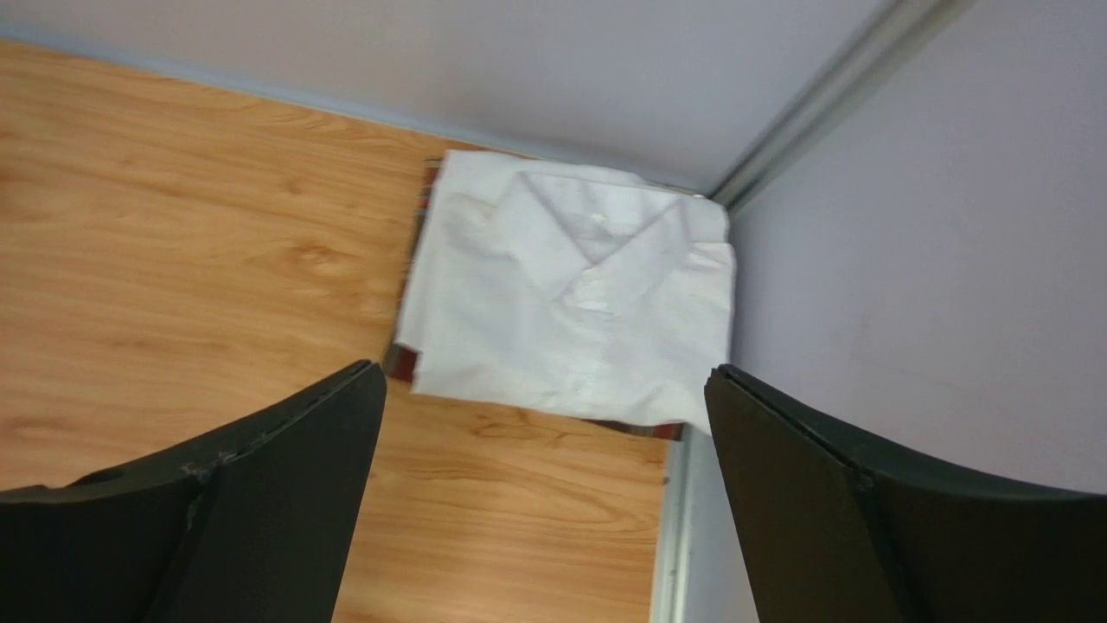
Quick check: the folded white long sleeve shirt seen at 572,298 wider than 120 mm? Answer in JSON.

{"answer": true}

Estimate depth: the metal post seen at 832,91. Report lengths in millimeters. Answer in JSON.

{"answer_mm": 421}

